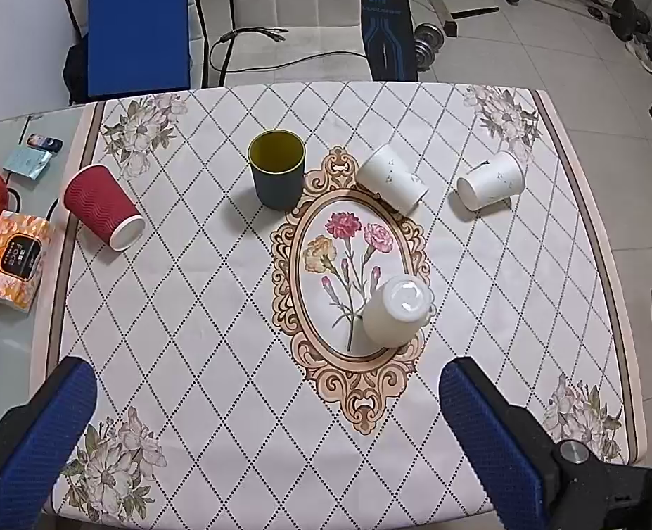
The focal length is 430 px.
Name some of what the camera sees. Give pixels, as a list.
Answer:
- upright green cup (276, 169)

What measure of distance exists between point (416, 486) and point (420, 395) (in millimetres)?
115

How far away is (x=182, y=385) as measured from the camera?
1.630ft

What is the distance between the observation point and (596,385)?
516 mm

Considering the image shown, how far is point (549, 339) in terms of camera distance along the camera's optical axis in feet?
1.777

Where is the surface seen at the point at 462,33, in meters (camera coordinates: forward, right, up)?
(1.884, 0.731, 1.143)

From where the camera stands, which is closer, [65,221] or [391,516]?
[391,516]

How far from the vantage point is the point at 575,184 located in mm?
649

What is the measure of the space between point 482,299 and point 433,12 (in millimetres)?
1954

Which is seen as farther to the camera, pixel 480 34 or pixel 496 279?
pixel 480 34

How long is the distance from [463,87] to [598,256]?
381 millimetres

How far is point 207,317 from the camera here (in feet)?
1.751

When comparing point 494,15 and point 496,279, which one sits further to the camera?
point 494,15

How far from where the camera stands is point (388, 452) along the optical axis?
0.479m

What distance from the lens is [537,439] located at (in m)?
0.084

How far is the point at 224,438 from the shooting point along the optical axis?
0.475 metres

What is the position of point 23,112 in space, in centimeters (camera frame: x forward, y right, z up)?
(82.6, -74.3, 37.2)

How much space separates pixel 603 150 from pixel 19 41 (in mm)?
2224
